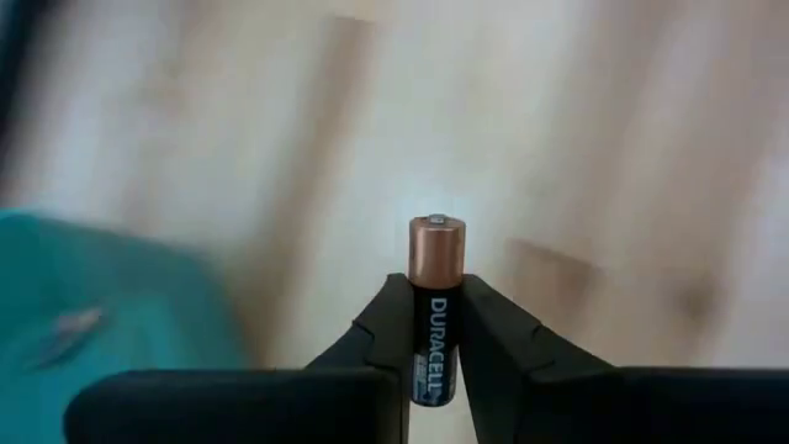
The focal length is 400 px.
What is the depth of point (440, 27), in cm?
18.4
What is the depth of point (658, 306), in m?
0.155
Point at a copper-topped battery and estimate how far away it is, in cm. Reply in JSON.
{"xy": [437, 228], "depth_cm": 8.7}
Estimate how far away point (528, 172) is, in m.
0.170
